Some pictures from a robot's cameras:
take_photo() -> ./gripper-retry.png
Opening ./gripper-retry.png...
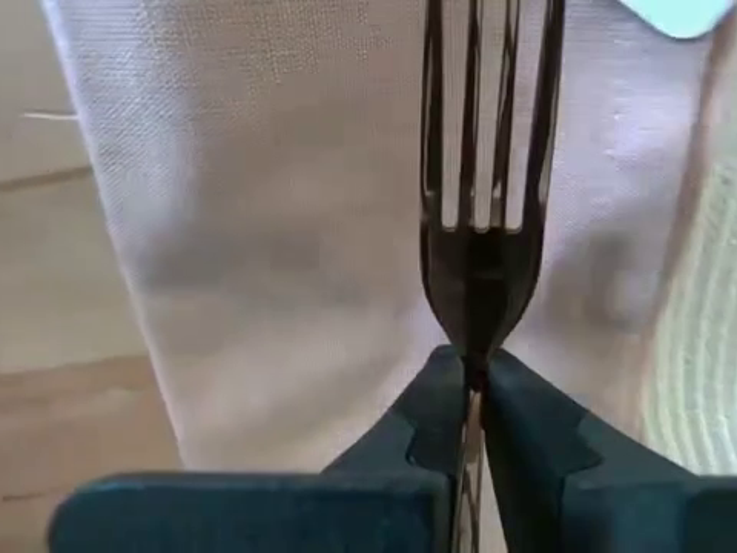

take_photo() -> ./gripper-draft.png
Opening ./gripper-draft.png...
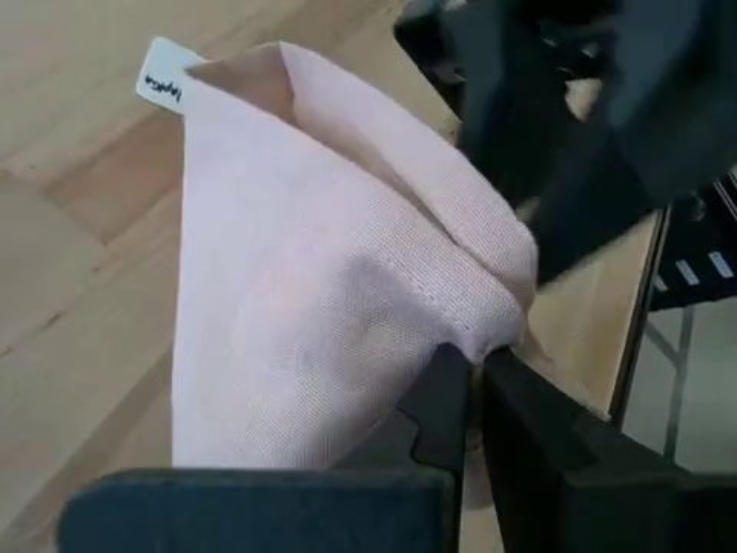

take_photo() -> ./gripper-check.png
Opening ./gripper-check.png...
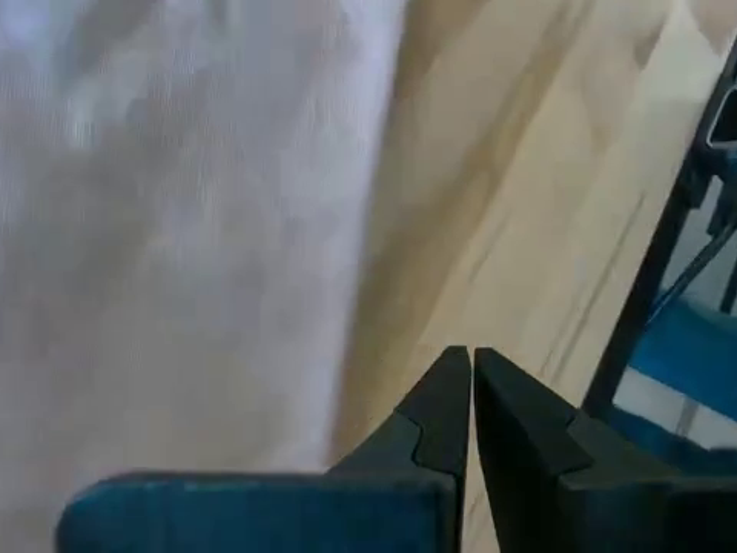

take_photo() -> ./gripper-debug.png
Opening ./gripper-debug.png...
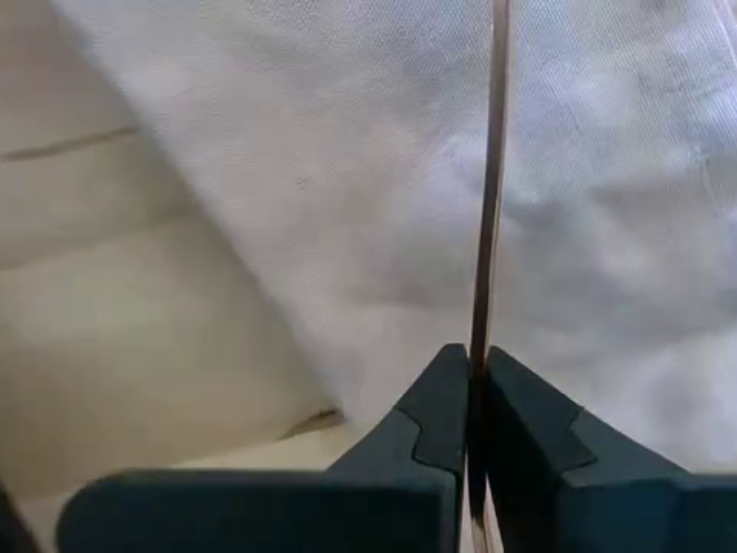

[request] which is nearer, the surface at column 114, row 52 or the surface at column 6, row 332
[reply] The surface at column 114, row 52
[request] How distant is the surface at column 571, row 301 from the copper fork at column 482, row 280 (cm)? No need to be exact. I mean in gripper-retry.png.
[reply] Around 5 cm
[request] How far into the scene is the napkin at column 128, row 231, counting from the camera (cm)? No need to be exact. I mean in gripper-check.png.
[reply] Around 15 cm
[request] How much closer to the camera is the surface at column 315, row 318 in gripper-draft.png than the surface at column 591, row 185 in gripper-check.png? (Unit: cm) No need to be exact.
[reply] 11 cm
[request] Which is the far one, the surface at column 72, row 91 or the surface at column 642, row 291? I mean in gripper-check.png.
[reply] The surface at column 642, row 291
